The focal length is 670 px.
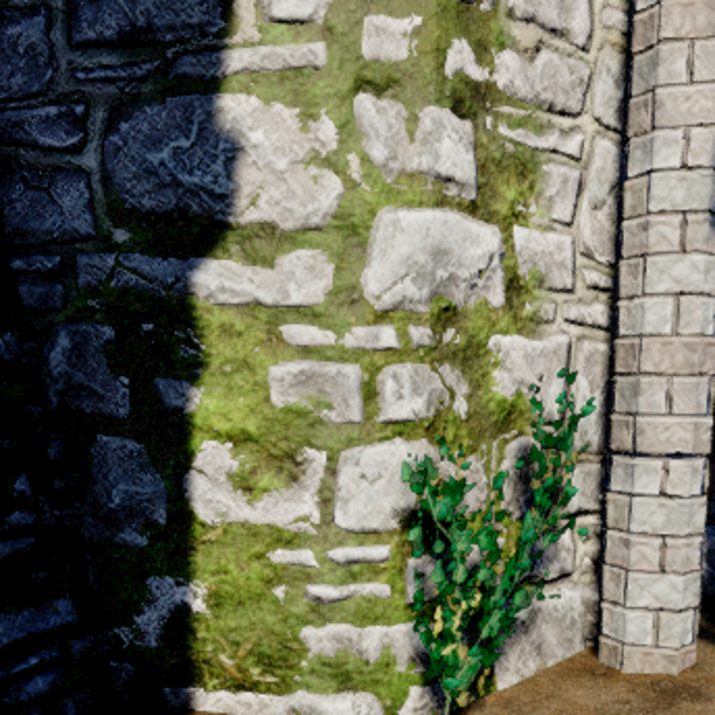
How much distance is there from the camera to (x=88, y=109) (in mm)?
4129

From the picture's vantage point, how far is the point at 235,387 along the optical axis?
382 cm

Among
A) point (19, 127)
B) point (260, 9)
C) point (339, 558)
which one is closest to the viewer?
point (339, 558)

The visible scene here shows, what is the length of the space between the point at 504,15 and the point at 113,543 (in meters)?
3.84

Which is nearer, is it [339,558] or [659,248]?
[339,558]

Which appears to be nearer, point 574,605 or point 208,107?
point 208,107

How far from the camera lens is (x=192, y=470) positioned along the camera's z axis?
12.6 feet

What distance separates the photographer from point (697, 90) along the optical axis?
4.26 meters

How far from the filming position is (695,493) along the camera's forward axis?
13.6 ft

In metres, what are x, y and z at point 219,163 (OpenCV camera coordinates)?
(-0.77, -1.04, 3.92)

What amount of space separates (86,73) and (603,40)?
3.18 metres

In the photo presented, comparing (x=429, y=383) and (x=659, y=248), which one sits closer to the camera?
(x=429, y=383)

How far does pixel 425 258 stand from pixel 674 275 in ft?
5.27

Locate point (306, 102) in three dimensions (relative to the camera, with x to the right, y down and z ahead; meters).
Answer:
(-0.27, -1.31, 3.83)

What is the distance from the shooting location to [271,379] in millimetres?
3777

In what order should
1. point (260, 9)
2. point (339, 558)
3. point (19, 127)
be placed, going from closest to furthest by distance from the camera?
point (339, 558) → point (260, 9) → point (19, 127)

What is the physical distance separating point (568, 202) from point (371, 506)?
231 cm

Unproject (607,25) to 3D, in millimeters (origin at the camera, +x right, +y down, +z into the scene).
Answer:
(1591, -2045, 4648)

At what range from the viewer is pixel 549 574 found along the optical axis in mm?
4259

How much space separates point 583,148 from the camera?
14.8 feet

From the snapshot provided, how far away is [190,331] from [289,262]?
2.31 feet

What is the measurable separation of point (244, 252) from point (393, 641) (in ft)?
7.79

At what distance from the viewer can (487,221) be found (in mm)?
4053
